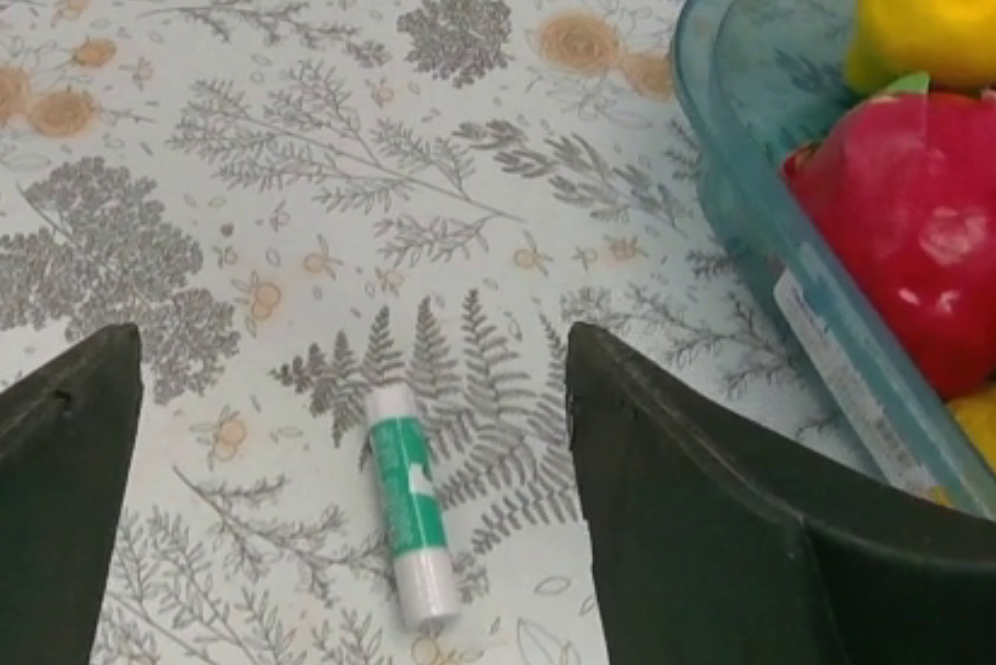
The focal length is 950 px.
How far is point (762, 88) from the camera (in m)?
0.417
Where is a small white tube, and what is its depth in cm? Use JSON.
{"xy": [417, 528], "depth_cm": 32.2}
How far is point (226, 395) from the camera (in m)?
0.370
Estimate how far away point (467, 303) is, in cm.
39.0
